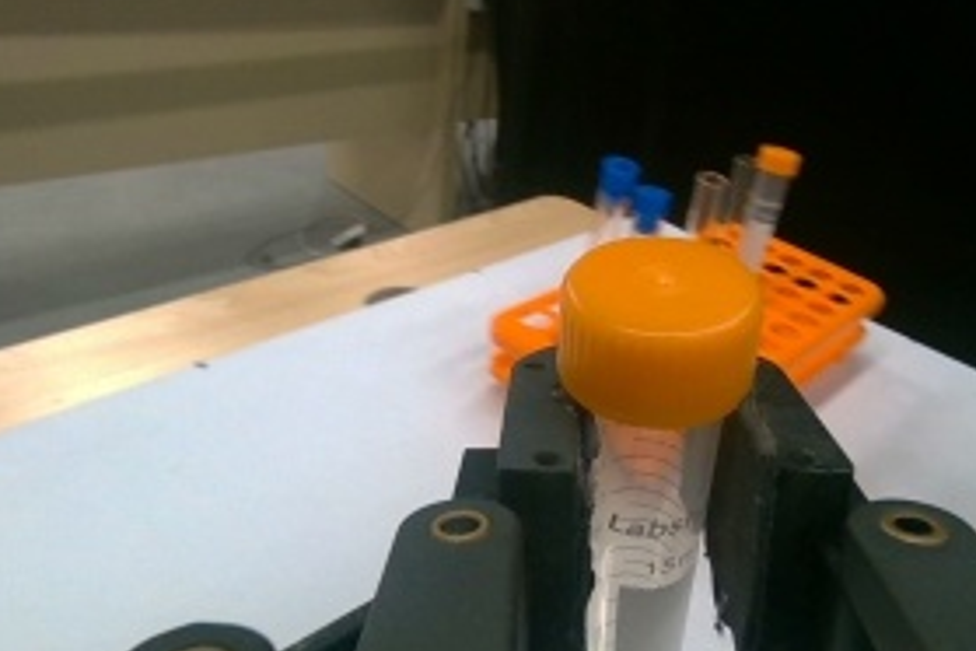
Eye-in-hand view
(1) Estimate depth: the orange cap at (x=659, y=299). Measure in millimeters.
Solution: 84
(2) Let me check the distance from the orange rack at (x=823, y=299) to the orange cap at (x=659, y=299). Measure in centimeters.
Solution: 41.3
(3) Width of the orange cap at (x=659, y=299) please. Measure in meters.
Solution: 0.022
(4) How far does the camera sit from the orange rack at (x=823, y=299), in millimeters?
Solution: 465
